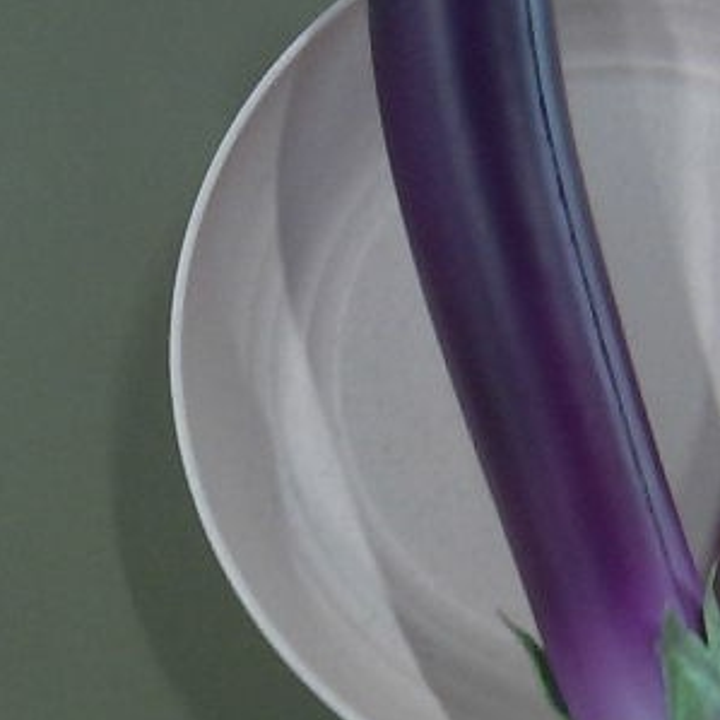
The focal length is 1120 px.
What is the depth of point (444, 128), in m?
0.238
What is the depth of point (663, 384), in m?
0.283
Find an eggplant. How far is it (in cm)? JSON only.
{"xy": [632, 661], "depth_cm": 23.2}
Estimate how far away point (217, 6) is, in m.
0.298
